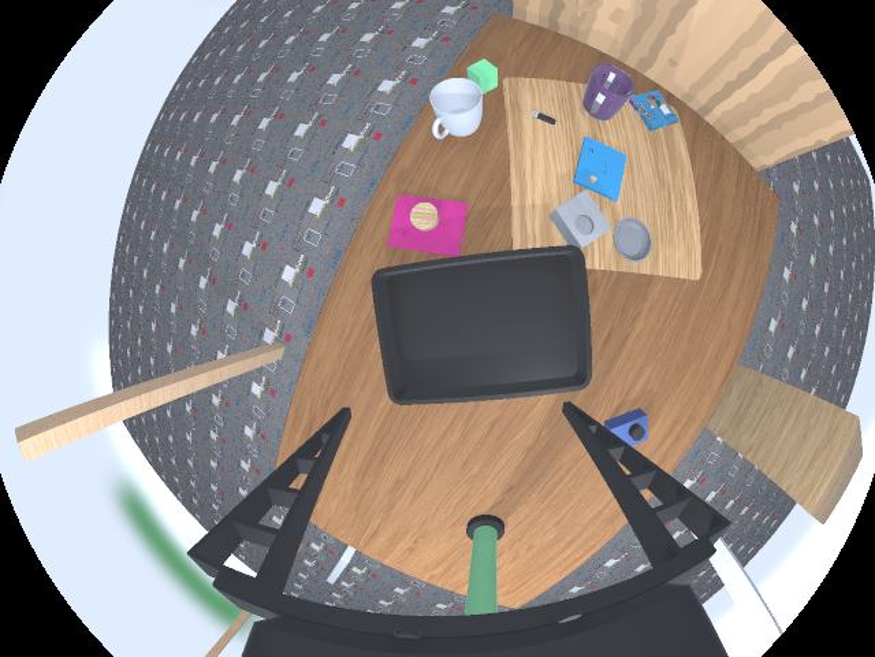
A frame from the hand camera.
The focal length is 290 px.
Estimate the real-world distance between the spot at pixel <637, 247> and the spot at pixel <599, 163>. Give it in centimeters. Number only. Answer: 16.9
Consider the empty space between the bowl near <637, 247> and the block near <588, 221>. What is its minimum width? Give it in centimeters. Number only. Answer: 1.9
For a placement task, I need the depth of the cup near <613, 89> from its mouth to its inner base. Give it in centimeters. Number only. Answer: 9.1
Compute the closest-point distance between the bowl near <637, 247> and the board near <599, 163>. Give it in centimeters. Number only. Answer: 3.6
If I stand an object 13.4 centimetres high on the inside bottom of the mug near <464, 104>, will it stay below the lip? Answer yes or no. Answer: No.
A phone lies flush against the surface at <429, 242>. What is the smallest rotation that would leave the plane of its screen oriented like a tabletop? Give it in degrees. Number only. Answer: 0
